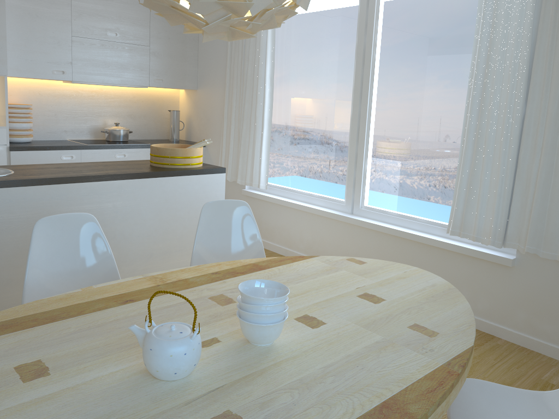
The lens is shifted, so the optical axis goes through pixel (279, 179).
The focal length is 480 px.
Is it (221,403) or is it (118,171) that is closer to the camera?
(221,403)

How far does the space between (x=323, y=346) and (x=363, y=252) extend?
2.58 metres

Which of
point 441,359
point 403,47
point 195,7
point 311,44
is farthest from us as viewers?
point 311,44

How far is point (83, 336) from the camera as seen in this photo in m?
1.39

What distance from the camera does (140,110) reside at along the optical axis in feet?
18.2

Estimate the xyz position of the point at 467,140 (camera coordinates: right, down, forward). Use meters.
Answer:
(1.22, -0.25, 3.13)

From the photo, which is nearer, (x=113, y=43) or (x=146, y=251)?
(x=146, y=251)

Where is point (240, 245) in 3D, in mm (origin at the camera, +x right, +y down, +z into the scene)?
(-210, 357, 2602)

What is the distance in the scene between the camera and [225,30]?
1.31m

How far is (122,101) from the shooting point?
5385 millimetres

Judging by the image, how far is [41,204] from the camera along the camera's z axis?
2.68m

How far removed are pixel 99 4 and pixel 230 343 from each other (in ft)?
14.0

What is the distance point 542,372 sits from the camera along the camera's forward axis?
273cm

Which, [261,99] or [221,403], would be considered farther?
[261,99]

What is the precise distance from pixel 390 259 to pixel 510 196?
110 cm

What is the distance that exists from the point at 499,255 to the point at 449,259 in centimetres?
37

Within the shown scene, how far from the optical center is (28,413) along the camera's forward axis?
104 cm

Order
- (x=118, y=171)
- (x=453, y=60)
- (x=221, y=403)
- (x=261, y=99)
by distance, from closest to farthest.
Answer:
(x=221, y=403) < (x=118, y=171) < (x=453, y=60) < (x=261, y=99)

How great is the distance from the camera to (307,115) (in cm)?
442

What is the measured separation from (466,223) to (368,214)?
3.09ft

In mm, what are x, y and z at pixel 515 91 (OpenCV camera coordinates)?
(1412, -524, 2889)

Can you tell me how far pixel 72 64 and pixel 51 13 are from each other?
0.47 m

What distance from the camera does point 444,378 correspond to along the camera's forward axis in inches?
49.8
